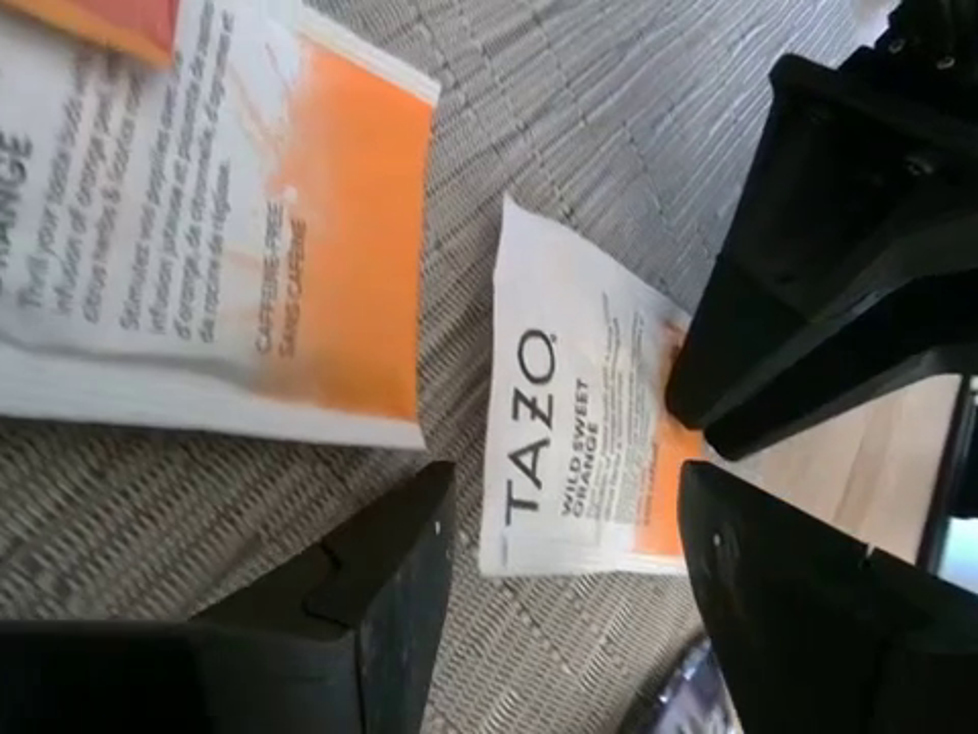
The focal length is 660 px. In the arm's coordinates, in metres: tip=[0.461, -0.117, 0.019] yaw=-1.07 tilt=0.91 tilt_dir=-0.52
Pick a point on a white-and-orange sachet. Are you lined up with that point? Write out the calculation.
White-and-orange sachet: pixel (573, 441)
Spot straight below the gripper: (490, 484)
Error right in the image ≈ 0.023 m
Error up in the image ≈ 0.007 m
Image right, in the arm's axes = (cos(yaw), sin(yaw)) = (cos(-1.07), sin(-1.07)) = (0.480, -0.877)
Image up, in the arm's axes = (-sin(yaw), cos(yaw)) = (0.877, 0.480)
Move = error right * image right + error up * image up = 0.023 * (0.480, -0.877) + 0.007 * (0.877, 0.480) = (0.017, -0.017) m
Goal = tip + move = (0.461, -0.117) + (0.017, -0.017) = (0.478, -0.134) m
Distance to move = sqrt(0.017^2 + (-0.017)^2) = 0.024 m
Lined up (within 0.02 m)? 0.024 >= 0.02, so no
